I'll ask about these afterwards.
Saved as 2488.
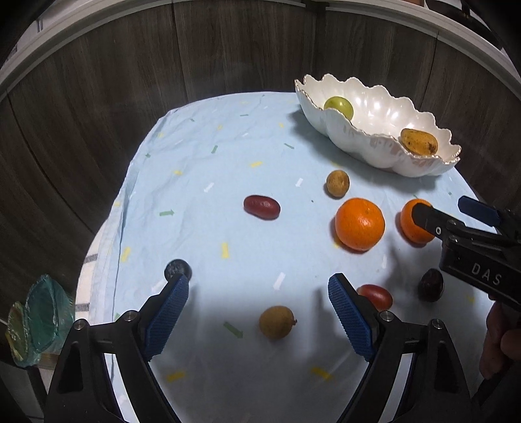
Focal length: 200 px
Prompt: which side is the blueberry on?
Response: left

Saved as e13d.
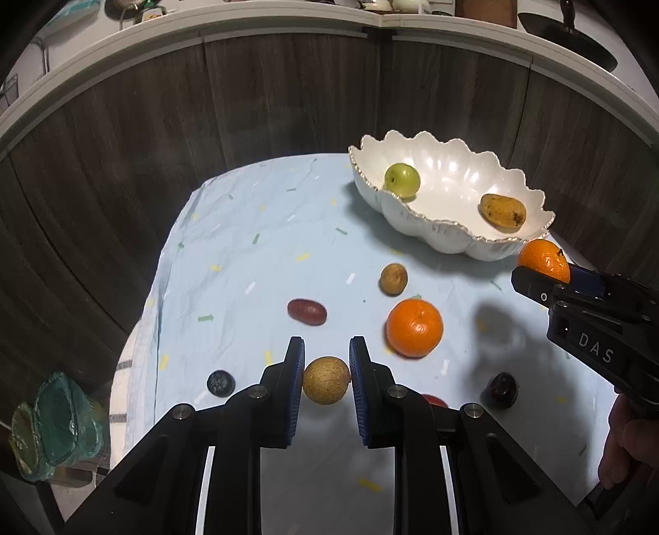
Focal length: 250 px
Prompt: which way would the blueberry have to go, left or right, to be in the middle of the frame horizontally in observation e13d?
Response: right

